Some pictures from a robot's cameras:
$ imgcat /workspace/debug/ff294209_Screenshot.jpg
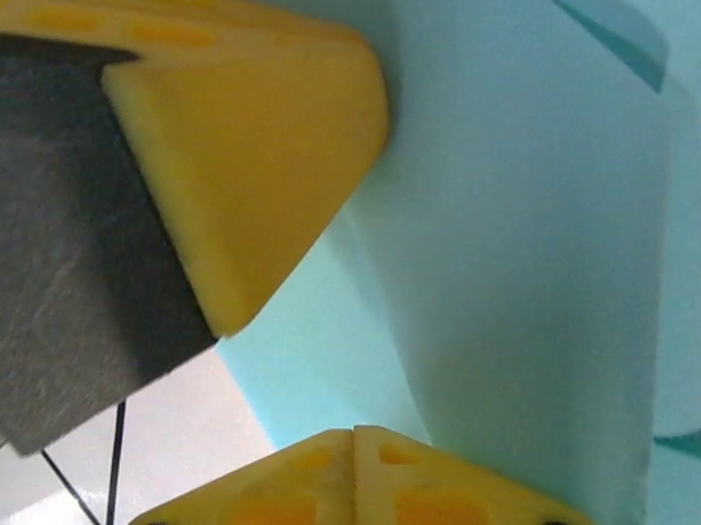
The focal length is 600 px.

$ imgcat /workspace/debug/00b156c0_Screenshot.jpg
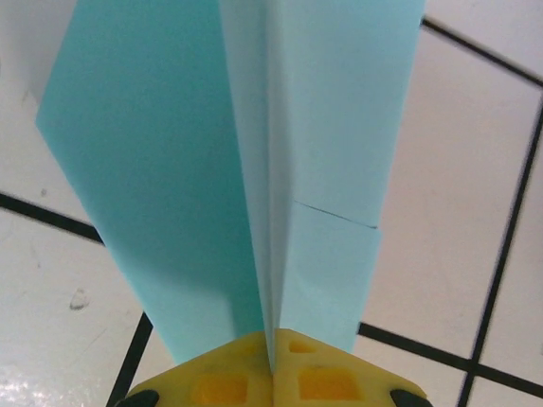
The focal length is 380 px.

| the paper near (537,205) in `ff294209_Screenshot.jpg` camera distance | 79 millimetres |
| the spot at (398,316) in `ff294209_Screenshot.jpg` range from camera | 98 millimetres |
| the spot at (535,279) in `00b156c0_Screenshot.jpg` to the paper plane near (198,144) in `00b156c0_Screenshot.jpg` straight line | 119 millimetres |
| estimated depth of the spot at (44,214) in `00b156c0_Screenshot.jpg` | 95 millimetres |
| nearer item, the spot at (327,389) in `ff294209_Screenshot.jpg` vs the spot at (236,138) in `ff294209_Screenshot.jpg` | the spot at (236,138) in `ff294209_Screenshot.jpg` |
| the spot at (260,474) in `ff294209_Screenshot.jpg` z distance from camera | 76 millimetres |
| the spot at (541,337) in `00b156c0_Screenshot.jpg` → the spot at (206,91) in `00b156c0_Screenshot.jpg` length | 134 millimetres |
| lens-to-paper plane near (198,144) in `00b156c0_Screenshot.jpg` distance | 105 millimetres |
